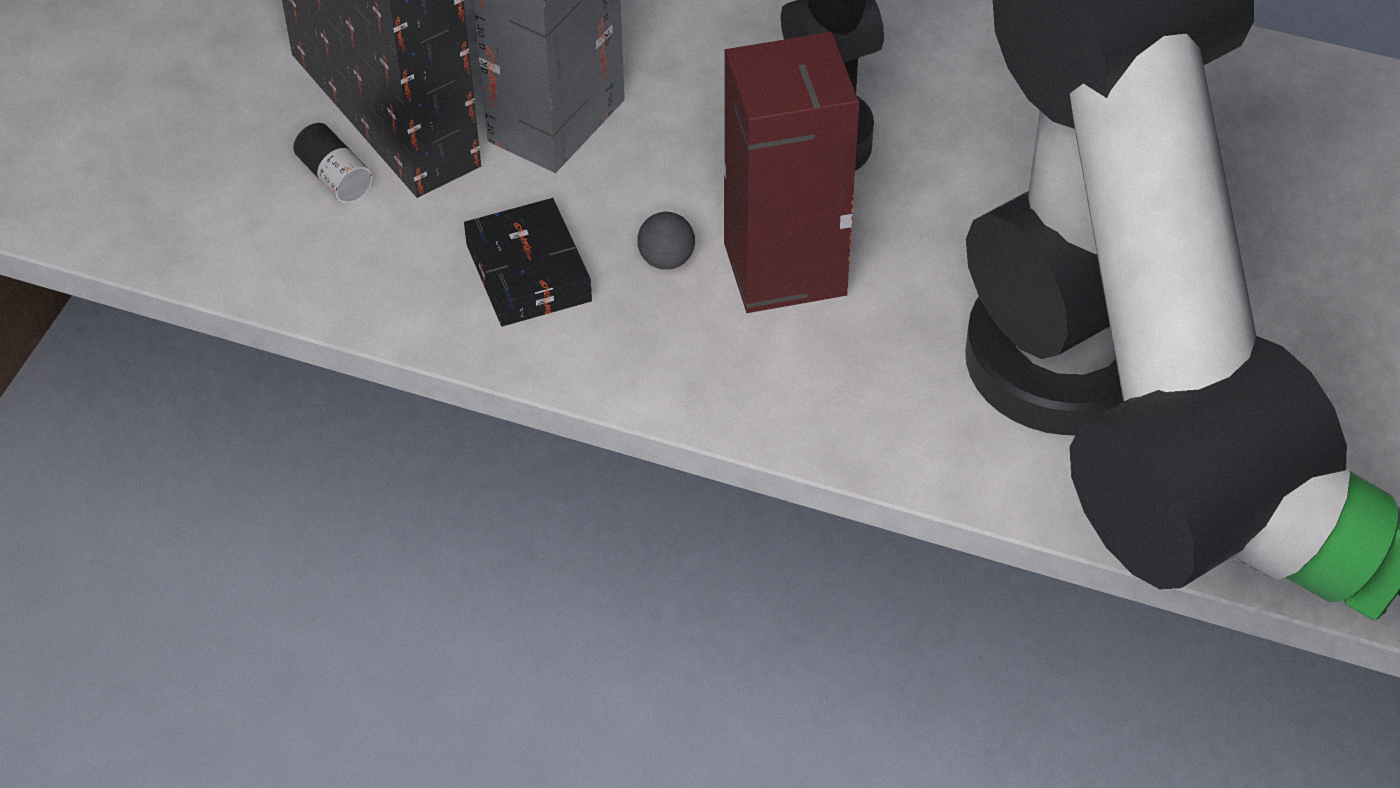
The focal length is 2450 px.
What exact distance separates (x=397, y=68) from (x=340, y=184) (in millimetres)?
121

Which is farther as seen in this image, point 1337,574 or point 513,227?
point 513,227

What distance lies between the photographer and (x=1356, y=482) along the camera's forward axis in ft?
4.670

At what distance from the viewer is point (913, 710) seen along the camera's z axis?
238.6 cm

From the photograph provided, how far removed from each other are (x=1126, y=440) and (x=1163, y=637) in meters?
1.107

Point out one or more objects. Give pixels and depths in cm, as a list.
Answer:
- battery (332, 162): 184.8 cm

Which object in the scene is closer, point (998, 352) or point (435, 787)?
point (998, 352)

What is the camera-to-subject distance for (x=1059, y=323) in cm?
162.2

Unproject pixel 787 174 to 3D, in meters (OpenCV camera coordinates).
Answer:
(0.060, -0.151, 1.687)

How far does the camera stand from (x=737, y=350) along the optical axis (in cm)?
177.0

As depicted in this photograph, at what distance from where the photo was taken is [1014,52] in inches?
59.73

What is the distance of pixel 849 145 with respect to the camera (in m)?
1.679

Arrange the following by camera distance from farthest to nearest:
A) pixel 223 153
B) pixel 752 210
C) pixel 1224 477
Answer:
1. pixel 223 153
2. pixel 752 210
3. pixel 1224 477

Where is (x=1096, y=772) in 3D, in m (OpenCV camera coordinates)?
(0.379, 0.362, 2.341)

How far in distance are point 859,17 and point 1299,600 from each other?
51.8cm

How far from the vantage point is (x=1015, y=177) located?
73.93 inches

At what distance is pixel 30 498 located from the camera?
255.5cm

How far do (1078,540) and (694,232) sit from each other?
0.387m
